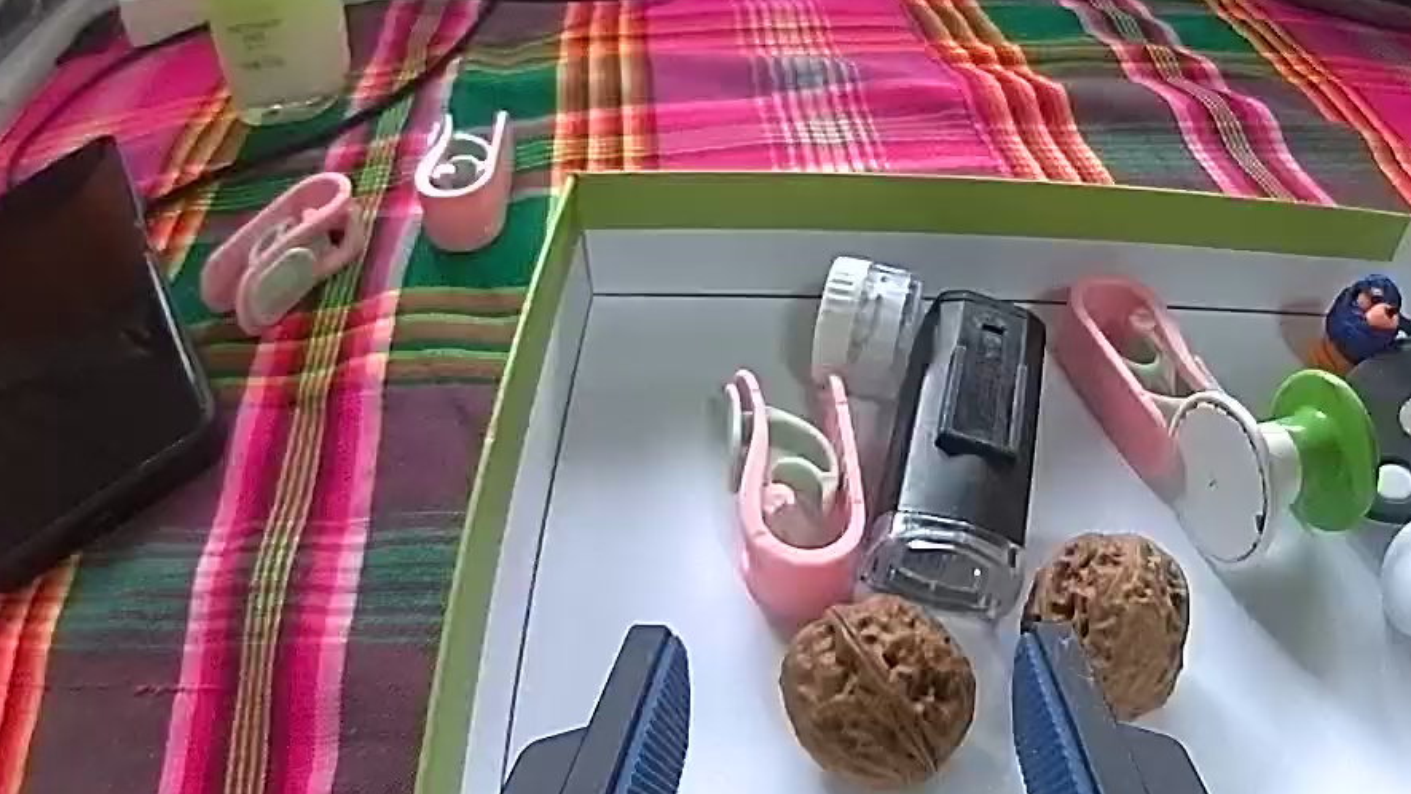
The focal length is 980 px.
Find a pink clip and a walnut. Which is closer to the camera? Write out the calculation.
Pink clip: pixel (791, 490), depth ≈ 17.7 cm
Walnut: pixel (877, 687), depth ≈ 13.9 cm
Compare the depths: 13.9 < 17.7
Closer: walnut
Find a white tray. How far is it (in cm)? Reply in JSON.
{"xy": [1167, 243], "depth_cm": 22.0}
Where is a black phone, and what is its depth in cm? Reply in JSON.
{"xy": [66, 346], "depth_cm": 19.2}
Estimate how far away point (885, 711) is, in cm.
13.9
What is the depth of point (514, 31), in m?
0.327
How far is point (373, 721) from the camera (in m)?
0.151
